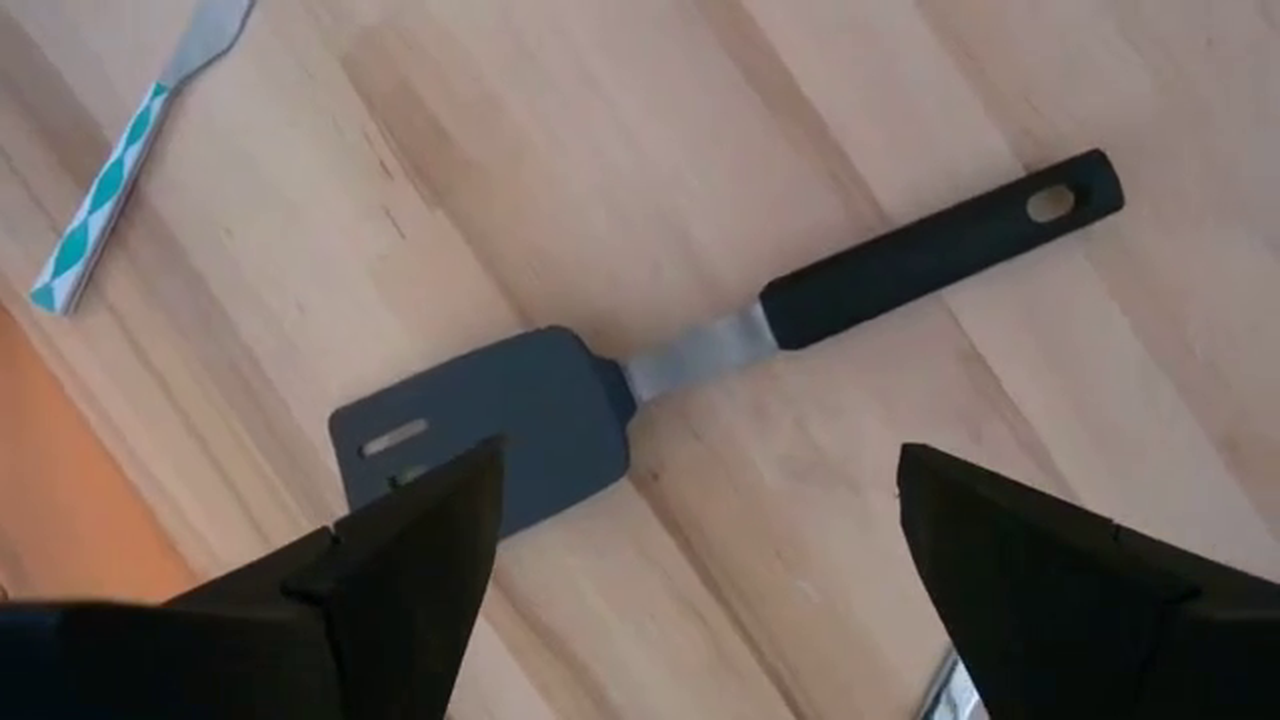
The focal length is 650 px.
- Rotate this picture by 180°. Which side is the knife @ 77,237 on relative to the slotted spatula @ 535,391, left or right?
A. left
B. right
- B.
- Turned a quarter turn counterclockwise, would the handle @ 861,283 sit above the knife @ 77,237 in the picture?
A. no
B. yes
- B.
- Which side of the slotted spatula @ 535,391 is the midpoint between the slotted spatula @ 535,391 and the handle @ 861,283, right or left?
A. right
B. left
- A.
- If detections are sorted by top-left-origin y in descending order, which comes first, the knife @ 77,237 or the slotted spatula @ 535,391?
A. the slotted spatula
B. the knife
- A.
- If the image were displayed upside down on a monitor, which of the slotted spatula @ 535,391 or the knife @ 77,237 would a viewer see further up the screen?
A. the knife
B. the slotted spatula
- B.
